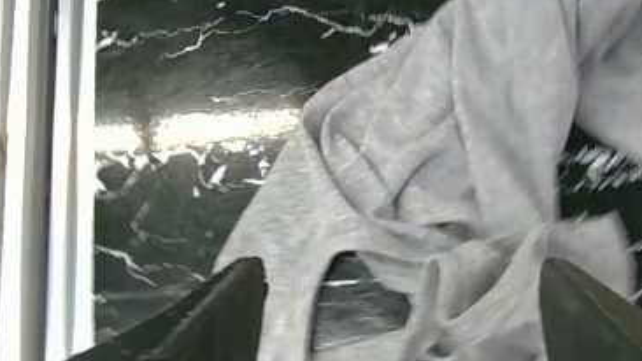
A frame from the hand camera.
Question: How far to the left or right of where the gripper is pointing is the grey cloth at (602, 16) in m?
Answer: 0.101 m right

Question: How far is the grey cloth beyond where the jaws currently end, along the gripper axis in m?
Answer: 0.209 m

